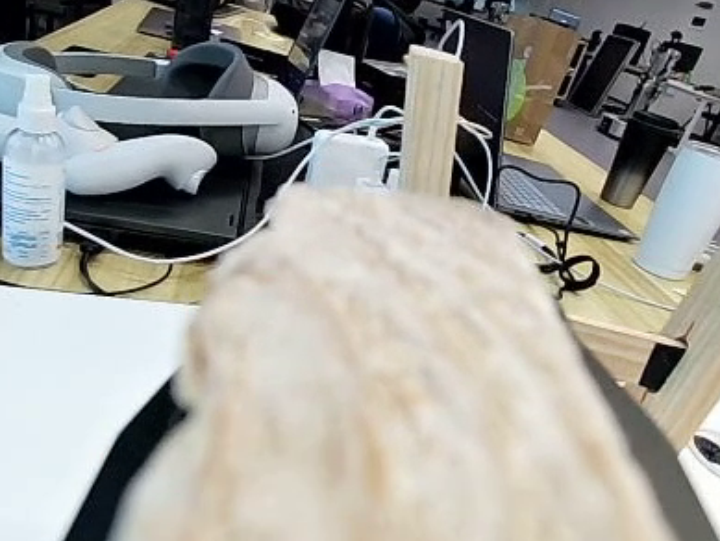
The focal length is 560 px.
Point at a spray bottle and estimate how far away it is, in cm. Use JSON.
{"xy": [32, 186], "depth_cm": 38.2}
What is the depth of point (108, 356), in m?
0.343
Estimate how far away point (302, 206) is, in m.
0.092
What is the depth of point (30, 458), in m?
0.270
